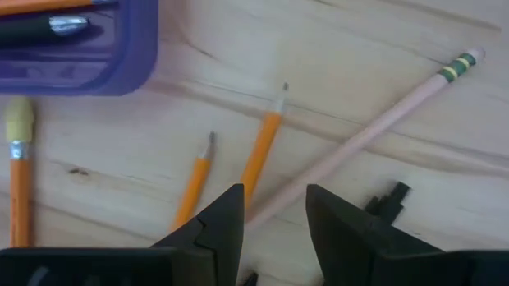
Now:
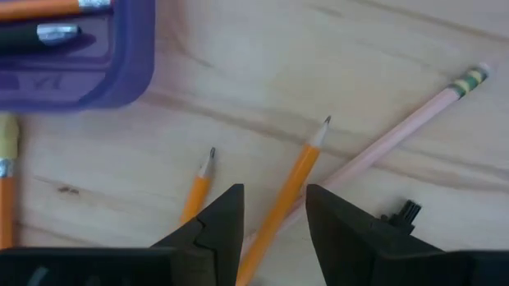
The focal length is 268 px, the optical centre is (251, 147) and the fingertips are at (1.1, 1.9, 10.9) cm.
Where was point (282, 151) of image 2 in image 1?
[277, 135]
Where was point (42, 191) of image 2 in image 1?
[55, 173]
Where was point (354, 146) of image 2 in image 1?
[345, 130]
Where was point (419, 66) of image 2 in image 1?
[409, 53]
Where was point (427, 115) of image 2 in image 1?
[416, 100]
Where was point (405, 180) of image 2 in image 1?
[395, 163]
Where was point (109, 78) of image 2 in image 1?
[112, 67]
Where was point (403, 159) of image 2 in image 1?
[393, 142]
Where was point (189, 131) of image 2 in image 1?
[189, 117]
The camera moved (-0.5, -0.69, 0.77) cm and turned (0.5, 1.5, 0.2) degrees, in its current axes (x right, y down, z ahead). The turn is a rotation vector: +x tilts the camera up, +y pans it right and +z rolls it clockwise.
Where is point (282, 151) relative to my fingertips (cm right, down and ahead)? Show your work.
In image 1: (277, 135)
Lens distortion: small
Without the rotation = (277, 135) rotated by (-0.5, -1.5, -0.2) degrees = (270, 137)
Parallax in y = 137 - 151 = -14 px
Pixels from centre = 137 - 147 = -10 px
Depth = (focal length * move down - pixels from centre * move ahead) / parallax = (268 * (-0.69) - (-10) * 0.77) / (-14) = (-184.92 - (-7.7)) / (-14) = -177.22 / (-14) = 12.7 cm
Right of the camera = (x - centre x) * depth / focal length = (282 - 251) * 12.7 / 268 = 1.5 cm
Down from the camera = (y - centre y) * depth / focal length = (151 - 147) * 12.7 / 268 = 0.2 cm
Offset = (right, down, depth) - fingertips = (1.5, 0.2, 12.7) - (1.1, 1.9, 10.9) = (0.4, -1.7, 1.8) cm
Is that point where the fingertips would close? no
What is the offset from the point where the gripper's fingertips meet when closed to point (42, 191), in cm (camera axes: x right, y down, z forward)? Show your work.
In image 1: (55, 173)
Lens distortion: small, but the point shifts too little to triangulate reliably
Estimated depth: about 13.5 cm
Right of the camera: about -10.7 cm
Down from the camera: about 2.3 cm
Offset = (right, down, depth) - fingertips = (-10.7, 2.3, 13.5) - (1.1, 1.9, 10.9) = (-11.8, 0.4, 2.6) cm
Is that point where the fingertips would close? no
